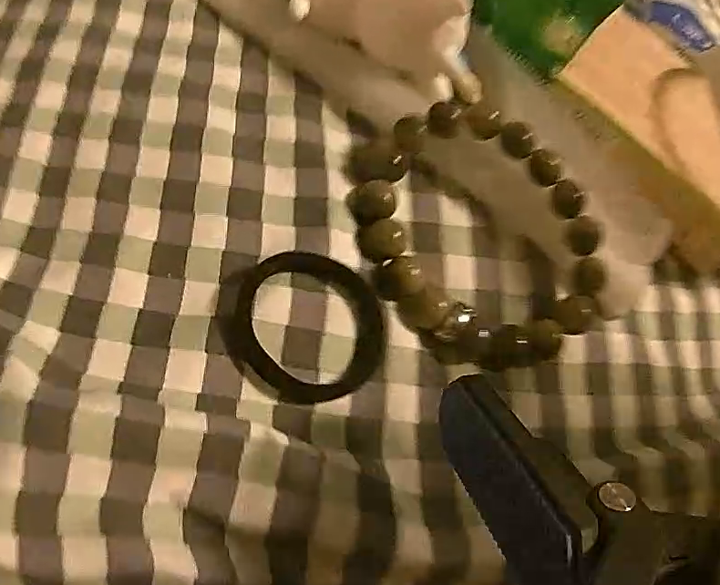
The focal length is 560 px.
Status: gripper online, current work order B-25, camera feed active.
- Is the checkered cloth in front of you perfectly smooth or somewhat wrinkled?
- Somewhat wrinkled
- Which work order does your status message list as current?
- The current work order is B-25.
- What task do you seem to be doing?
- I seem to be reaching with the gripper towards a bracelet or ring lying on the cloth, perhaps to pick it up.
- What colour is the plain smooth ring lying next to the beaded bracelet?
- Black
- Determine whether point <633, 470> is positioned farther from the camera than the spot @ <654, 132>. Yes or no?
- no
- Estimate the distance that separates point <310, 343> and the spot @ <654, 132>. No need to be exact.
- 14 cm
